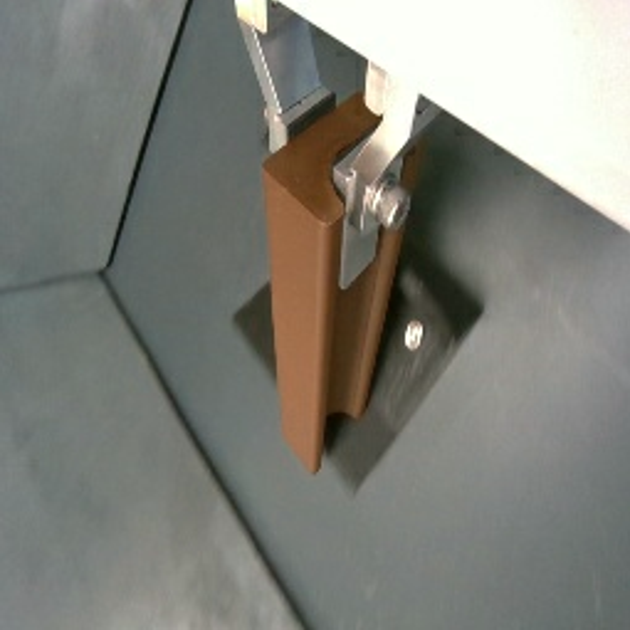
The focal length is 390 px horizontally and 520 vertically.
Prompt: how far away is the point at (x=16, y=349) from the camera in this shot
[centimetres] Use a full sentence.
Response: Seen from the camera, the point at (x=16, y=349) lies at a depth of 37.4cm.

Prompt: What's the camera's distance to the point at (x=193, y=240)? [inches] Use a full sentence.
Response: Along the camera's viewing axis, the point at (x=193, y=240) is 13.1in out.

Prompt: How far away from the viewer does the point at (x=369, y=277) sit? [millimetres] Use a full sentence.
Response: Along the camera's viewing axis, the point at (x=369, y=277) is 164mm out.

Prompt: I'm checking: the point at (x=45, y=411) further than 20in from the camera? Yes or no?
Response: no

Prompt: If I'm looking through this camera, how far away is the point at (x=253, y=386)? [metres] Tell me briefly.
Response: The camera is separated from the point at (x=253, y=386) by 0.312m.

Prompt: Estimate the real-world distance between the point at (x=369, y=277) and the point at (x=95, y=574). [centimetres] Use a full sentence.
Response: From the point at (x=369, y=277) to the point at (x=95, y=574) it is 30.1cm.

